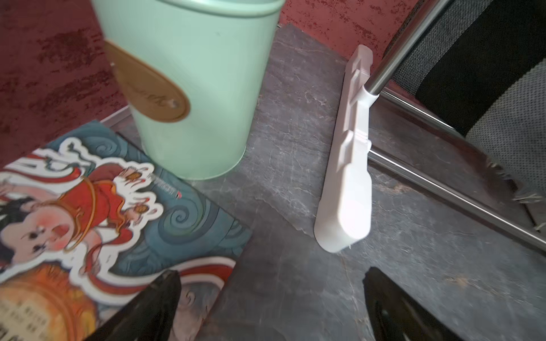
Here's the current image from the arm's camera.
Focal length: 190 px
Query: From the fingertips, how far forward (along the gripper axis) is the colourful booklet?
Result: 4.5 cm or so.
Query: If you want to line up with the colourful booklet, is it a left or a right move?
Result: From what I can see, left.
